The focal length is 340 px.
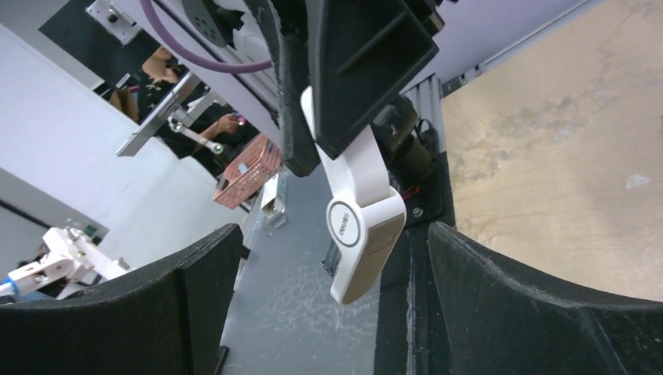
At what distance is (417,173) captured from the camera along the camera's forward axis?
502 millimetres

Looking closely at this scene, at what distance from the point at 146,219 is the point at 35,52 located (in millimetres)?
1440

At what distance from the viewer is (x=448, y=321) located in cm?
12.1

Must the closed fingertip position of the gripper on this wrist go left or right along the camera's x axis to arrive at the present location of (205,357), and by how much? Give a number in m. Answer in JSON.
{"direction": "left", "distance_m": 0.041}

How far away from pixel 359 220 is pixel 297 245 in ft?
1.804

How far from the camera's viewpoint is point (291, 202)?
83.2 cm

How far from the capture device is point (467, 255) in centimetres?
10.4

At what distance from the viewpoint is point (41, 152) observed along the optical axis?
2.361 meters

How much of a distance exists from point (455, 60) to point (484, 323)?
2.250 ft

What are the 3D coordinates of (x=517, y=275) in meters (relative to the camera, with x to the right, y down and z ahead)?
(0.045, 0.021, 0.085)

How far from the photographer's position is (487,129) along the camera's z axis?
0.501 meters

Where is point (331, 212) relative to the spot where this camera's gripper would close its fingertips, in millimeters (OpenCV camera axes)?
(-1, -6, 3)

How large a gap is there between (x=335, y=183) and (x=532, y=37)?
62.1 cm

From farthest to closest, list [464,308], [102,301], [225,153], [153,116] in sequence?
[225,153] > [153,116] > [464,308] > [102,301]

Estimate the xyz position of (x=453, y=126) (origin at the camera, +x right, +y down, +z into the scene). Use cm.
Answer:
(19.3, -11.3, 56.9)

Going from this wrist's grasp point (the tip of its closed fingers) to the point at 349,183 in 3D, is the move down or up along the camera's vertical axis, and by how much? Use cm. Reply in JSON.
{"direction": "up", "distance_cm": 1.9}

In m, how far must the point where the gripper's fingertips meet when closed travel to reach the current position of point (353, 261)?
0.017

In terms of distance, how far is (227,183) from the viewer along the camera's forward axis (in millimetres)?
1414

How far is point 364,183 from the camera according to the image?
14.2cm

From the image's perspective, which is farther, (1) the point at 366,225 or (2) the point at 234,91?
(2) the point at 234,91

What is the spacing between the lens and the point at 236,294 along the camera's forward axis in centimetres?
73.3

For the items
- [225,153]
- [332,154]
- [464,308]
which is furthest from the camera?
[225,153]

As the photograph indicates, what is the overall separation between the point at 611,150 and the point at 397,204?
32.8cm

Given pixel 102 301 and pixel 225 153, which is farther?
pixel 225 153

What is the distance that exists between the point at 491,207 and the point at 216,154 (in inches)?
60.42

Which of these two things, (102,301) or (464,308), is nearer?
(102,301)

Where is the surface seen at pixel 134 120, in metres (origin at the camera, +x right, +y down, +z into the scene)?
(-1.685, -0.599, 2.783)
